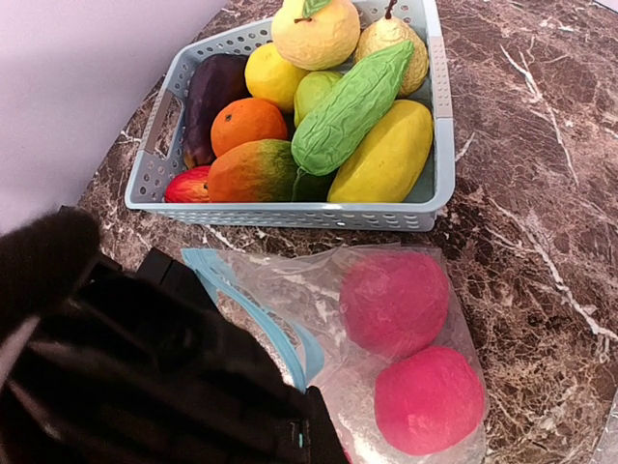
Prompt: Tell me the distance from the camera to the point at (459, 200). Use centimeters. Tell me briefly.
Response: Roughly 25.6 cm from the viewpoint.

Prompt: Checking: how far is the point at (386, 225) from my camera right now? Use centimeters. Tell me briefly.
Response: It's roughly 25.1 cm from the lens.

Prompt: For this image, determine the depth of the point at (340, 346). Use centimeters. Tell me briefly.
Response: That's 25.9 cm.

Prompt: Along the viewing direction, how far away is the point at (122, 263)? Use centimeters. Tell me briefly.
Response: Roughly 40.2 cm from the viewpoint.

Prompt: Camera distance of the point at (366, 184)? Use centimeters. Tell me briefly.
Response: 23.2 cm or so.

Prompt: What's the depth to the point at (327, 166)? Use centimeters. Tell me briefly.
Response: Close to 22.7 cm.

